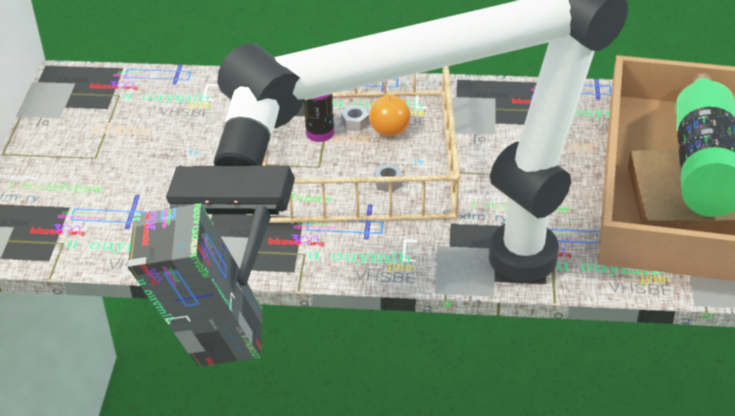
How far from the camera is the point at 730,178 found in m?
1.650

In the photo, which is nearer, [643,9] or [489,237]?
[489,237]

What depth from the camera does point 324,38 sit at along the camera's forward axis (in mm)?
3502

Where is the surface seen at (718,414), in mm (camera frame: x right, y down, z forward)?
(716, 422, 2491)

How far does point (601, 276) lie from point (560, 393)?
35.53 inches

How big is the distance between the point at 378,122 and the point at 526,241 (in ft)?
1.165

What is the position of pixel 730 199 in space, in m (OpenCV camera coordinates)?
(0.496, -0.011, 1.669)

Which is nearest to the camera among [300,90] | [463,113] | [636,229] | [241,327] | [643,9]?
[241,327]

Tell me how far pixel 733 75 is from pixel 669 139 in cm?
14.7

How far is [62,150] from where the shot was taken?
6.267 feet

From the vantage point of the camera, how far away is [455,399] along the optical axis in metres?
2.533

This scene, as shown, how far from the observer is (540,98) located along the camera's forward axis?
1531mm

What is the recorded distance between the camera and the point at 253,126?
1380mm

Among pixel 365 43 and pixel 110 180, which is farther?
pixel 110 180

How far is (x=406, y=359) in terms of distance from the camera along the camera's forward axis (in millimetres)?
2615

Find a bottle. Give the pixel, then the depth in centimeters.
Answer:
(706, 146), 167.9 centimeters

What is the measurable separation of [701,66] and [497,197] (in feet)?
1.331

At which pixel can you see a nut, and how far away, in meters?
[354, 118], 1.924 meters

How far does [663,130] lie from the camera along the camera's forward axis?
191.6 centimetres
